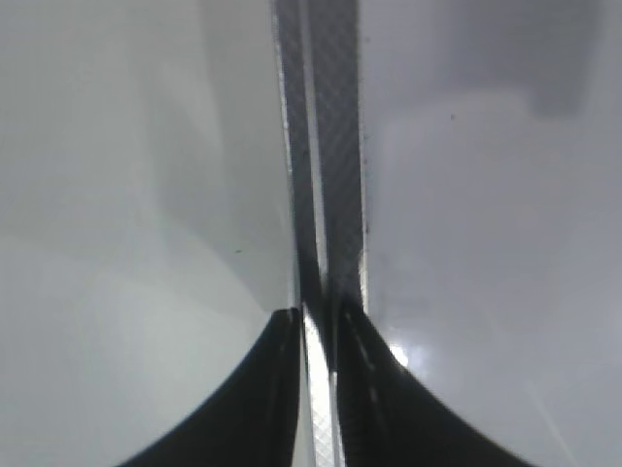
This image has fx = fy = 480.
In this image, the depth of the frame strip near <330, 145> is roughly 11.3 centimetres.
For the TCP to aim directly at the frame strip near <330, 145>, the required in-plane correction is 0.2 centimetres right and 5.1 centimetres up.
